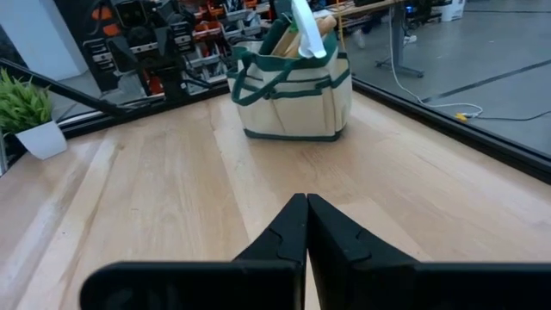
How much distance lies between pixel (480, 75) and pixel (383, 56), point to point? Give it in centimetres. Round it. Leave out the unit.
130

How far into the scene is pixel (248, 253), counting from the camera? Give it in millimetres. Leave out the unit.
62

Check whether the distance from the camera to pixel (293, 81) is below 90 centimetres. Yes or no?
Yes.

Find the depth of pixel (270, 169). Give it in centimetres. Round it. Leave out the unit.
40

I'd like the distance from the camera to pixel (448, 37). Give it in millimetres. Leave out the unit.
3767

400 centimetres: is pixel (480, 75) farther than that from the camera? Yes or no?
No.

